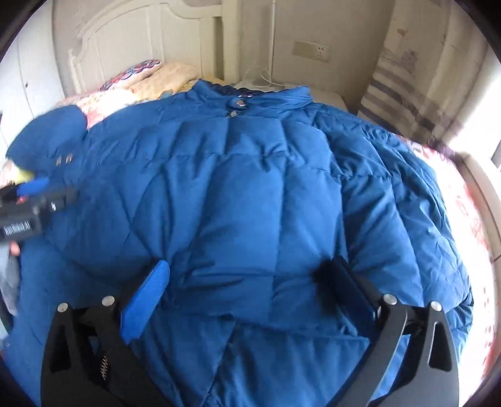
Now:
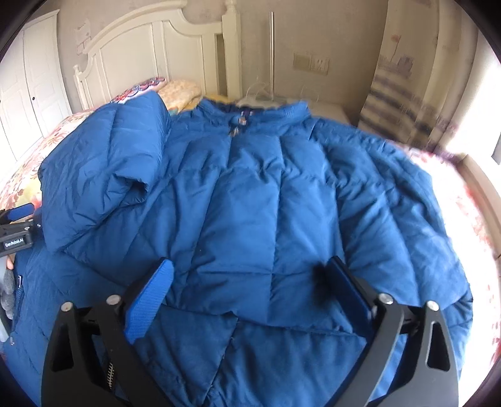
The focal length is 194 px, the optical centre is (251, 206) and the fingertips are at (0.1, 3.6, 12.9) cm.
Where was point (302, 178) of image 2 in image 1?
[307, 169]
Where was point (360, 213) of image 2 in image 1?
[367, 209]
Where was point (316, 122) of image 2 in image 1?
[318, 109]
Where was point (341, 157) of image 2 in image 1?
[347, 147]
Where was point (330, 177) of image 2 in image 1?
[335, 169]
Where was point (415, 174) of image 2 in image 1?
[420, 170]
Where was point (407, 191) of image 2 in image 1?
[414, 186]
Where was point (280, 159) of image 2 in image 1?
[284, 146]
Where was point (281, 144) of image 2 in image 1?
[284, 129]
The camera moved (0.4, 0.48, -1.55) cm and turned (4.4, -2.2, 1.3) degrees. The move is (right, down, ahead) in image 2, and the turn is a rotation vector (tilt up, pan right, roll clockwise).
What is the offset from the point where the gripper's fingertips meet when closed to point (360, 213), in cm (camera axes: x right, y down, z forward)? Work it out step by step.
In image 1: (367, 209)
Lens distortion: too large to triangulate
Depth ~ 13.8 cm
Right of the camera ~ 8.7 cm
Down from the camera ~ 0.5 cm
Offset = (right, down, depth) - fingertips = (8.7, 0.5, 13.8) - (0.1, 3.6, 12.9) = (8.6, -3.1, 0.9) cm
If I closed now, would that point be between the fingertips? no
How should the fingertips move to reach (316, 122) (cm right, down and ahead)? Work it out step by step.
In image 1: (318, 109)
Lens distortion: too large to triangulate
Depth ~ 26.7 cm
Right of the camera ~ 9.9 cm
Down from the camera ~ -12.9 cm
Offset = (right, down, depth) - fingertips = (9.9, -12.9, 26.7) - (0.1, 3.6, 12.9) = (9.8, -16.5, 13.8) cm
If I closed now, would that point be between the fingertips? no
